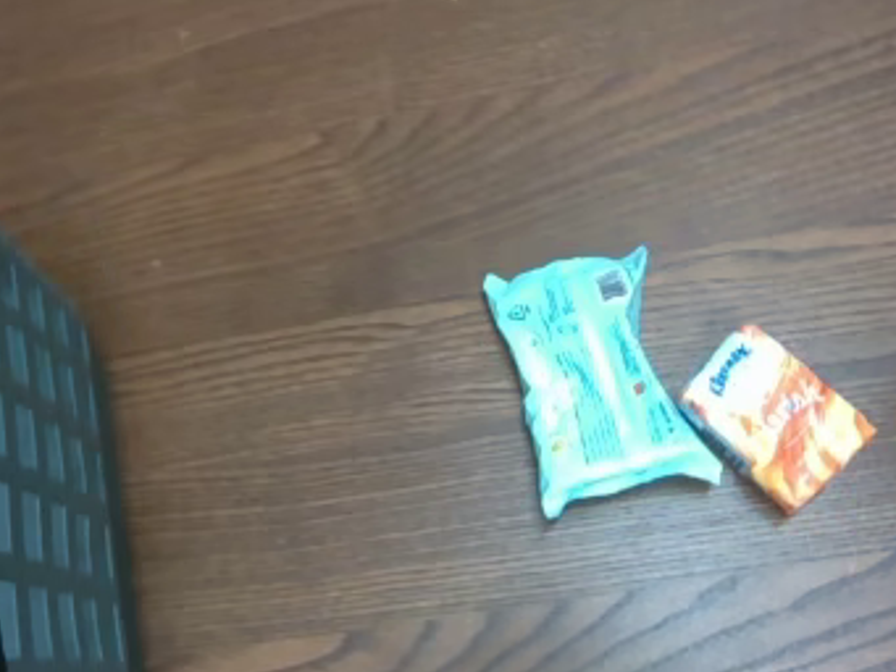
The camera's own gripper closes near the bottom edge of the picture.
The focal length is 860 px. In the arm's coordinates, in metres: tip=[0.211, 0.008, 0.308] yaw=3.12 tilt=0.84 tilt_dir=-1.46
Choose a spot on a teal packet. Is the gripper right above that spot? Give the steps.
Teal packet: pixel (613, 437)
Going straight down, the gripper lands at: (533, 662)
Offset right in the image ≈ 0.040 m
Offset up in the image ≈ 0.097 m
Image right, in the arm's axes = (cos(yaw), sin(yaw)) = (cos(3.12), sin(3.12)) = (-1.000, 0.022)
Image up, in the arm's axes = (-sin(yaw), cos(yaw)) = (-0.022, -1.000)
Move = offset right × image right + offset up × image up = 0.040 × (-1.000, 0.022) + 0.097 × (-0.022, -1.000) = (-0.042, -0.096) m
Target = tip + move = (0.211, 0.008) + (-0.042, -0.096) = (0.169, -0.088) m
Distance to move = √((-0.042)² + (-0.096)²) = 0.105 m
Lined up (within 0.02 m)? 0.105 ≥ 0.02, so no
